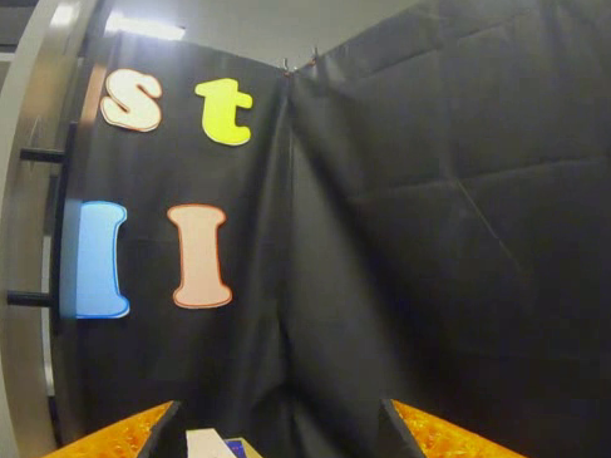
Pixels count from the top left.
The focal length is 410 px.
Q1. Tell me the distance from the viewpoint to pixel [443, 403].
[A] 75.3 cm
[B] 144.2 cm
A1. A

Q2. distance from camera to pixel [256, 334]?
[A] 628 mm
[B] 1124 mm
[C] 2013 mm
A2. B

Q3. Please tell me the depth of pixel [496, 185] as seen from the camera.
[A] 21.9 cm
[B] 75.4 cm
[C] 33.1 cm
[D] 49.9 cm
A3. B

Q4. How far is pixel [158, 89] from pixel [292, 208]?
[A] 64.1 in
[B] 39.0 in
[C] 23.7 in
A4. C

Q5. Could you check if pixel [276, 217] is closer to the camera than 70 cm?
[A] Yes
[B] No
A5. B

